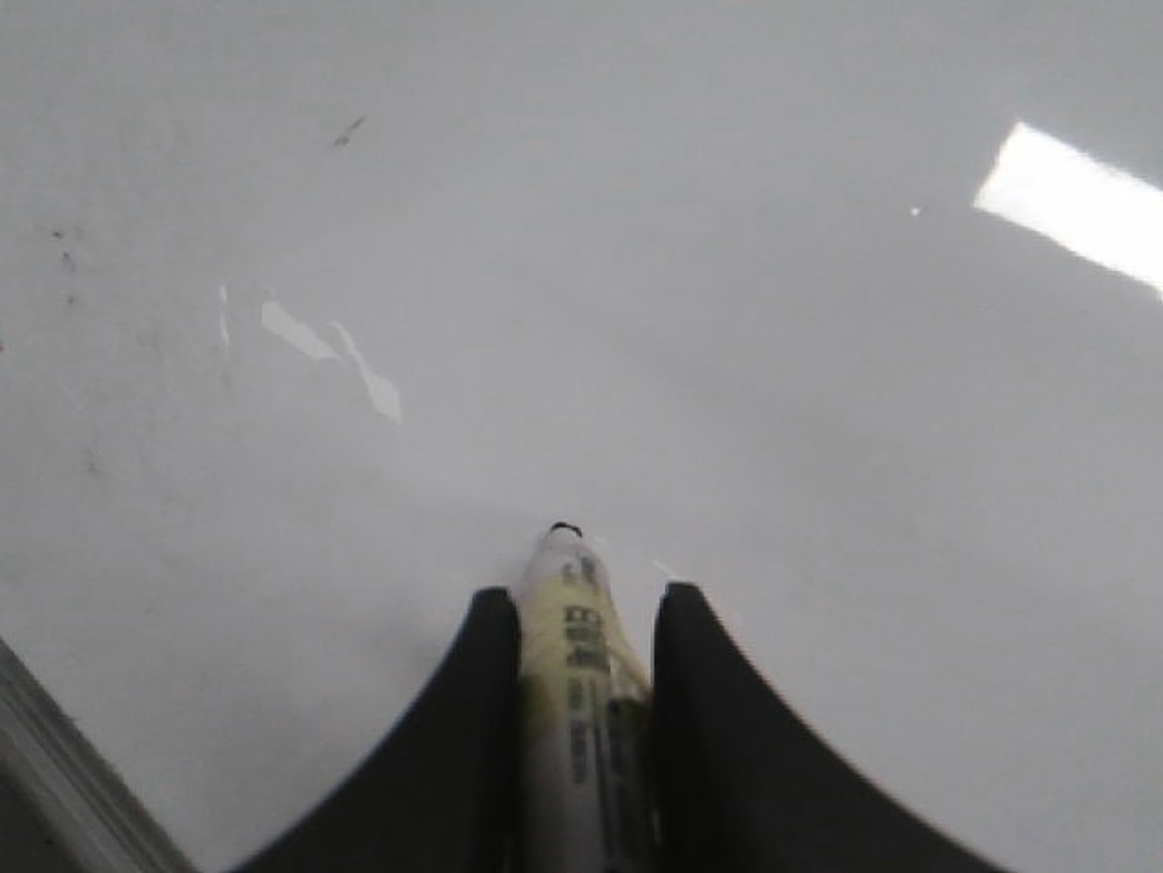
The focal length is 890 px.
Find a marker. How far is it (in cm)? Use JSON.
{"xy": [587, 822], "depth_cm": 7.7}
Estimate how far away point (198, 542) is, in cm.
21.2
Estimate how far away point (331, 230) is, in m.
0.213
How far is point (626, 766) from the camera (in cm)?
8.3
